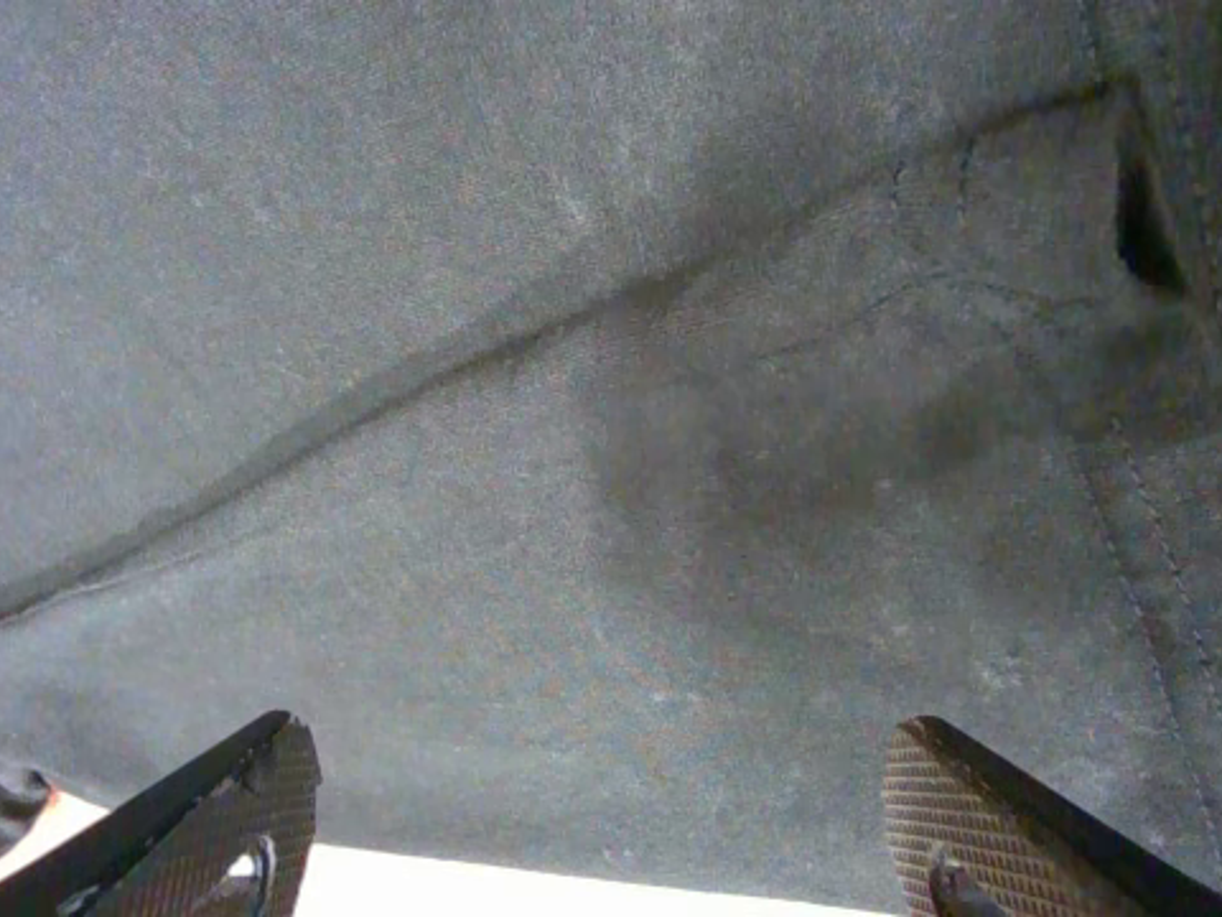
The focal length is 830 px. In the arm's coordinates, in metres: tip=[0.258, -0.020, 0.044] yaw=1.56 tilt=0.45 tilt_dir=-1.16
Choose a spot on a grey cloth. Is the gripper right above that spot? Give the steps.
Grey cloth: at (602, 393)
Where the gripper would land: (730, 500)
Offset right in the picture ~ -0.023 m
Offset up in the picture ~ 0.015 m
Picture right, in the arm's axes = (cos(yaw), sin(yaw)) = (cos(1.56), sin(1.56)) = (0.011, 1.000)
Picture up, in the arm's axes = (-sin(yaw), cos(yaw)) = (-1.000, 0.011)
Move = offset right * picture right + offset up * picture up = -0.023 * (0.011, 1.000) + 0.015 * (-1.000, 0.011) = (-0.015, -0.023) m
Target = tip + move = (0.258, -0.020) + (-0.015, -0.023) = (0.243, -0.043) m
Length of the move = sqrt((-0.015)**2 + (-0.023)**2) = 0.027 m
Lined up (within 0.02 m)? 0.027 >= 0.02, so no
